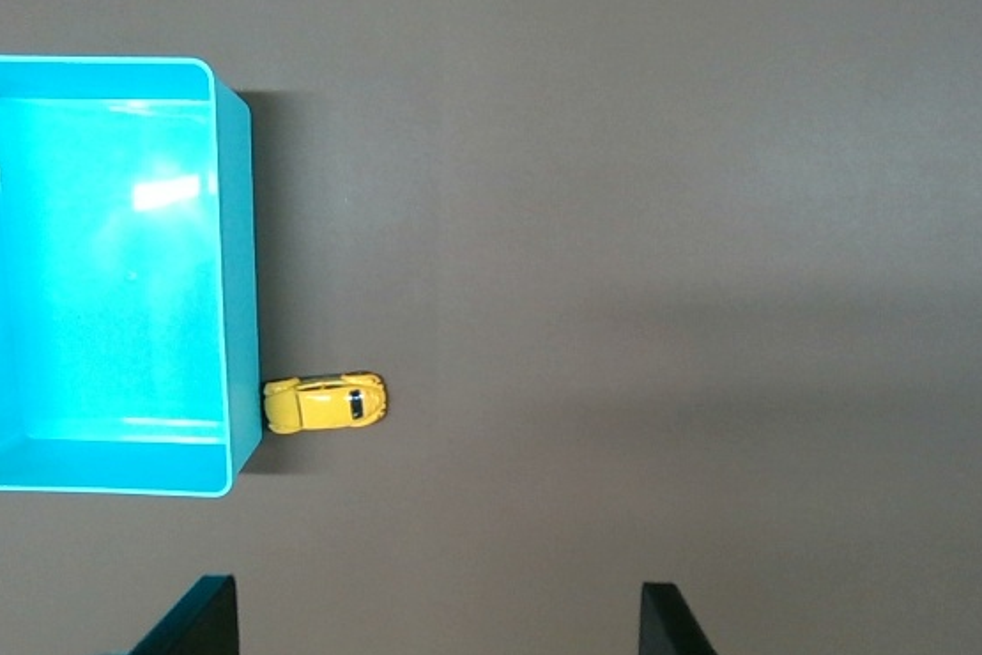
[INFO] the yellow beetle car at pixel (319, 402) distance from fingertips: 17.5 inches.
